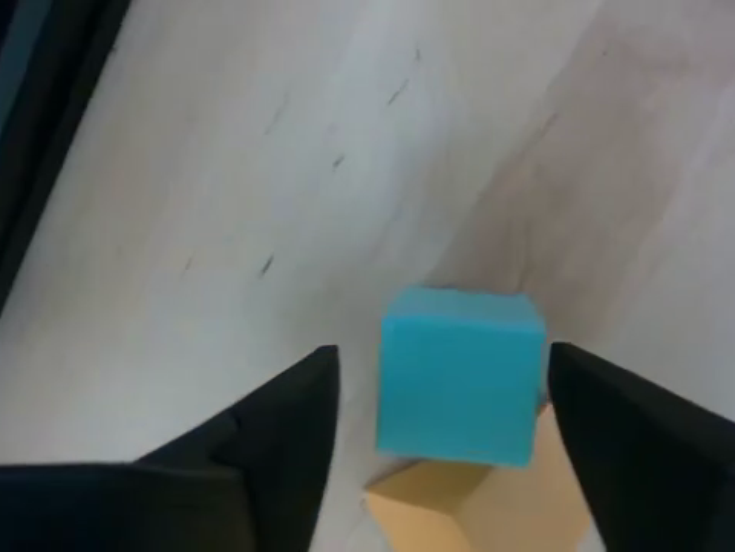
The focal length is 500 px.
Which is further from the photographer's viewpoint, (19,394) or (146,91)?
(19,394)

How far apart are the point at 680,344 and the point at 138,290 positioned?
14.3 centimetres

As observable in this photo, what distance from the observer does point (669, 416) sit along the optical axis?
2.65 inches

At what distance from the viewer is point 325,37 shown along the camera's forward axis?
0.393ft

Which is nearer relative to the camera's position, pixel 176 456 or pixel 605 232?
pixel 176 456

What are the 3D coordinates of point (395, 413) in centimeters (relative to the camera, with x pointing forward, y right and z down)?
(10.4, 0.6, 2.9)

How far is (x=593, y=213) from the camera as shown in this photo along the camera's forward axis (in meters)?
0.116

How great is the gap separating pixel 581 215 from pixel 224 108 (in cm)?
9.2

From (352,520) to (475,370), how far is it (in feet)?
0.235

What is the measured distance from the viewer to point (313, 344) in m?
0.134

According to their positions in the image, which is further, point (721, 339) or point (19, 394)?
point (19, 394)

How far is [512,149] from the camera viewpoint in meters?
0.117

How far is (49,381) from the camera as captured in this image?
151 millimetres

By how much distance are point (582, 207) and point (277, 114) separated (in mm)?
78

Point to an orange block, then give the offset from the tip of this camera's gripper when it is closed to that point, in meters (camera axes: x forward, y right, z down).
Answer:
(431,496), offset (0.010, -0.002, 0.033)

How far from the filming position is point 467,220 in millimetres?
121

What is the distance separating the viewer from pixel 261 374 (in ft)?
0.455

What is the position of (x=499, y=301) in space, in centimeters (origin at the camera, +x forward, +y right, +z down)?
(11.6, 3.2, 0.6)
